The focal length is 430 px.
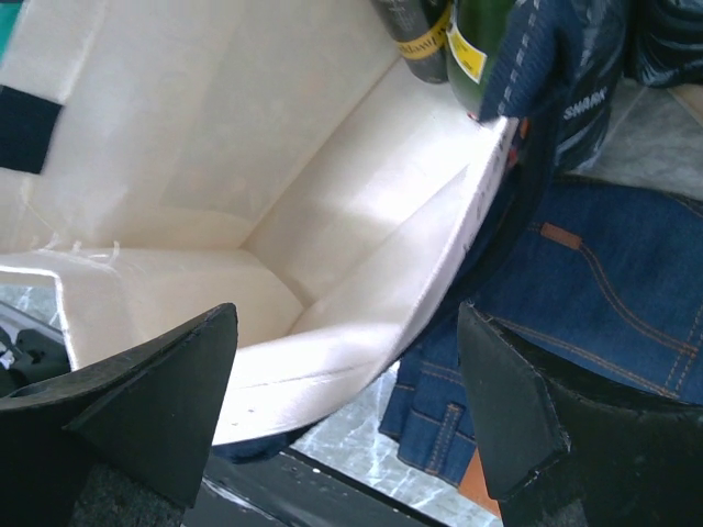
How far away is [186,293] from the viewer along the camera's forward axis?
10.67 inches

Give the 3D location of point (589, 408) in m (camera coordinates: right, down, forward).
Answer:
(0.034, 0.022, 0.063)

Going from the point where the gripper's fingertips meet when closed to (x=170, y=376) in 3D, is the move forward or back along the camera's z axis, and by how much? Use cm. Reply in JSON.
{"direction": "back", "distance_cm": 5.2}

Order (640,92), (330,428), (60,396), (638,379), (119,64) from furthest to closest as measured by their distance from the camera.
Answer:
(330,428), (640,92), (638,379), (119,64), (60,396)

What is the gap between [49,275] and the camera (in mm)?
191

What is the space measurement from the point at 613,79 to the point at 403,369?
0.25 metres

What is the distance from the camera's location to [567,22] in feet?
0.39

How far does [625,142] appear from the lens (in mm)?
333

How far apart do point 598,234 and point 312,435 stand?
11.76 inches

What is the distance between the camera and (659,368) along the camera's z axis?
11.49 inches

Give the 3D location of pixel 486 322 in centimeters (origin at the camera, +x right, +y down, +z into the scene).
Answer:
(3.6, 1.7, 12.2)

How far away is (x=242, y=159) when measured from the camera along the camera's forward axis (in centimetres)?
35.2

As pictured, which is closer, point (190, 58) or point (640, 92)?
point (190, 58)

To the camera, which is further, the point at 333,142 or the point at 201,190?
the point at 333,142

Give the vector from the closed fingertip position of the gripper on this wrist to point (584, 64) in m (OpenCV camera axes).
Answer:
(0.110, -0.110, 0.049)

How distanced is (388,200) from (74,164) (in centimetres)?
23.9

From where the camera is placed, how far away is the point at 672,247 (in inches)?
11.50

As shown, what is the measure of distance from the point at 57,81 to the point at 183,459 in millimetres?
201

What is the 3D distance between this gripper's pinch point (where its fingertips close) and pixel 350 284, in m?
0.23

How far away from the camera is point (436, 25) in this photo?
29.1cm

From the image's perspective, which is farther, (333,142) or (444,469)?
(333,142)

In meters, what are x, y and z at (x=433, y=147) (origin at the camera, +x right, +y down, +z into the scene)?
(0.065, -0.099, 0.378)

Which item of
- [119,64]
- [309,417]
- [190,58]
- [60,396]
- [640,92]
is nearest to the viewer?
[60,396]

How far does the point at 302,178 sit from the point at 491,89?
301 millimetres

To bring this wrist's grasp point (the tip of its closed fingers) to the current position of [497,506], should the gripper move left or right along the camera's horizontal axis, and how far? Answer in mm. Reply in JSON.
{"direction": "right", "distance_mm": 39}

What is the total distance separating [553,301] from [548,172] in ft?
0.44

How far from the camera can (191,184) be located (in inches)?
12.50
